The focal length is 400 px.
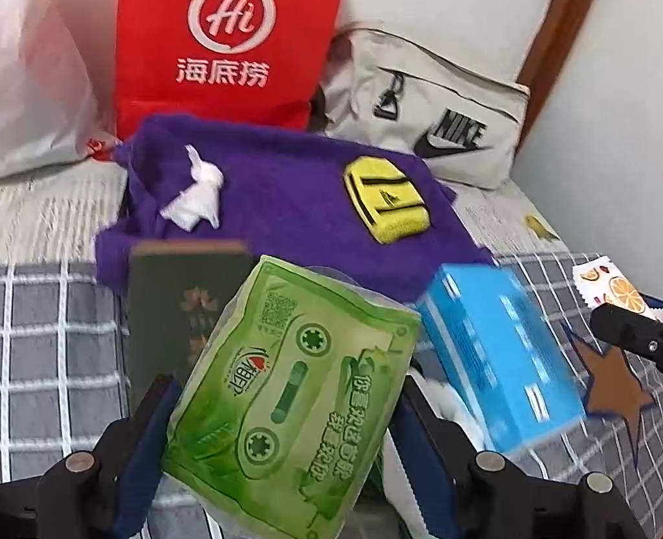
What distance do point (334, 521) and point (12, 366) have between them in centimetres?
23.1

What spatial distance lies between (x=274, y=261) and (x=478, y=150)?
1.631 feet

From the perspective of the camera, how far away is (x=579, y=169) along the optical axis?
0.66m

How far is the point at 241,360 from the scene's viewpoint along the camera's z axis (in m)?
0.10

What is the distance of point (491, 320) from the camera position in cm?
29.0

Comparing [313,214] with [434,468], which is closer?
[434,468]

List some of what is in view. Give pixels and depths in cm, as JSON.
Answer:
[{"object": "blue pack", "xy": [499, 356], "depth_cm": 26.9}, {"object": "green tissue pack", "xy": [291, 401], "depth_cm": 10.0}, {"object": "red paper bag", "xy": [226, 23], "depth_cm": 33.4}]

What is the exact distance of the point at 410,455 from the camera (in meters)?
0.09

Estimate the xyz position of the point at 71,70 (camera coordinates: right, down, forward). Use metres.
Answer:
(-0.239, -0.194, 0.286)

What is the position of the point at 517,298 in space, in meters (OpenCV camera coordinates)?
(0.160, 0.023, 0.317)

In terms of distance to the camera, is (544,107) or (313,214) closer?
(313,214)

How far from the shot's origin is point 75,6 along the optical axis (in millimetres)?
325

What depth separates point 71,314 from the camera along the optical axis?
228 millimetres

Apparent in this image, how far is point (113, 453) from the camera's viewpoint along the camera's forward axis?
0.233 feet

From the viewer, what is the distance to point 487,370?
10.50 inches

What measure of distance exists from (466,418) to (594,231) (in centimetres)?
59.7

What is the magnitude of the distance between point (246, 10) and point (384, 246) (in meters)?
0.27
